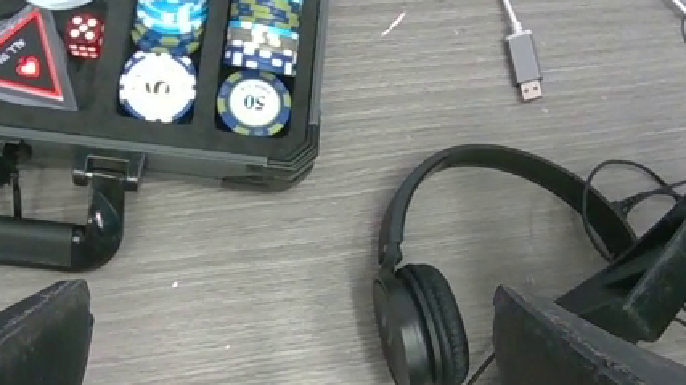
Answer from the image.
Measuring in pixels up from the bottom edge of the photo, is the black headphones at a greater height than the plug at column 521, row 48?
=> No.
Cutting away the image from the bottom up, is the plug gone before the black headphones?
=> No.
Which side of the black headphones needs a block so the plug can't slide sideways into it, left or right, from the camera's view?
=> Right.
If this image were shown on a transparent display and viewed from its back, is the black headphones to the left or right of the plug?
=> Right.
